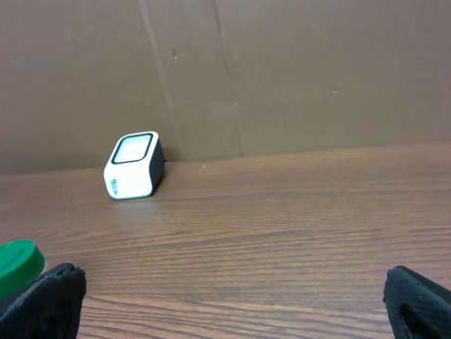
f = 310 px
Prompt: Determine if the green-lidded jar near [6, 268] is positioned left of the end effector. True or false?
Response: true

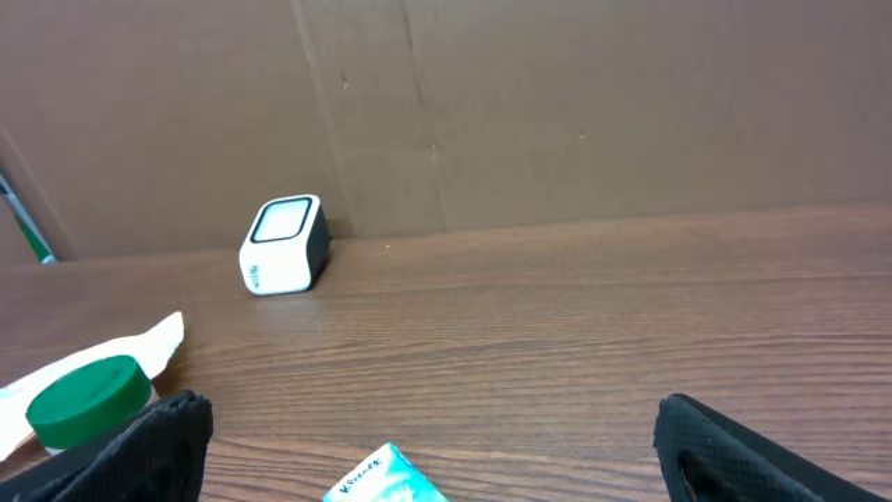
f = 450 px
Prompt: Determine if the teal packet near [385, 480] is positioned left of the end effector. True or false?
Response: true

